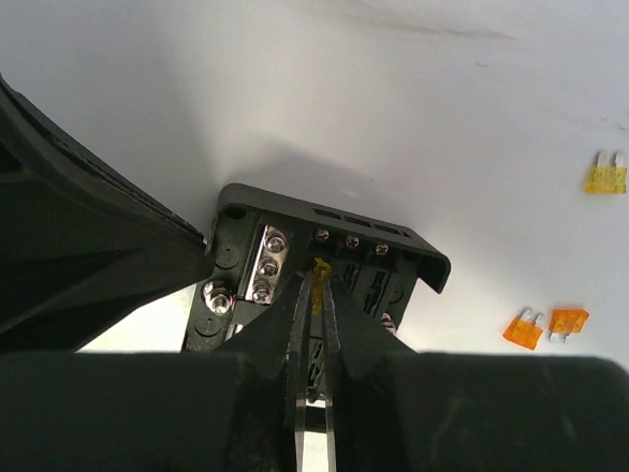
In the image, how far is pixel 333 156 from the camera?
0.167 m

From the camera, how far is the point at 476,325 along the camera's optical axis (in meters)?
0.206

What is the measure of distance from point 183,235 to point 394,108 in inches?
3.68

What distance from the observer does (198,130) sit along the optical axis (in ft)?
0.514

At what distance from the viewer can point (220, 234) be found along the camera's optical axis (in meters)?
0.147

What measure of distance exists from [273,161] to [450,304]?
0.107 meters

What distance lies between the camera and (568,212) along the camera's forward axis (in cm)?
19.3

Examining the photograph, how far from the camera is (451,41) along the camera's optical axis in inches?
6.28

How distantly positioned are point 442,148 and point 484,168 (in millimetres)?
22

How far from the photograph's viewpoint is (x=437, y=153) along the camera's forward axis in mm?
174

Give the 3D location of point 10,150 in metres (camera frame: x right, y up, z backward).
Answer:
(-0.054, 0.015, -0.076)

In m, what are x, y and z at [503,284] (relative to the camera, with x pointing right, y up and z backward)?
(0.091, -0.024, -0.201)

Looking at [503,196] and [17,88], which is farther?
[503,196]

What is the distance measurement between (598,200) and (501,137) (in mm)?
62

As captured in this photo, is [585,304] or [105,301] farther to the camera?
[585,304]

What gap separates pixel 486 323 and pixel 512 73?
0.116 meters

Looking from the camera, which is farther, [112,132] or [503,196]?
[503,196]

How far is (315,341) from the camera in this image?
9.6cm

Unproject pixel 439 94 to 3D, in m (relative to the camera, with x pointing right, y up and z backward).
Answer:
(0.050, 0.056, -0.166)

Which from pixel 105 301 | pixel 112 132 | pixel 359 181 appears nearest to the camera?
pixel 105 301

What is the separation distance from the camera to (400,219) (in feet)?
0.594

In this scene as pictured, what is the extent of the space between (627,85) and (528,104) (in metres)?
0.047

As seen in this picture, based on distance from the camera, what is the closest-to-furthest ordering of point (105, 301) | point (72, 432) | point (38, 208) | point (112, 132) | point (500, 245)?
point (72, 432) < point (38, 208) < point (105, 301) < point (112, 132) < point (500, 245)
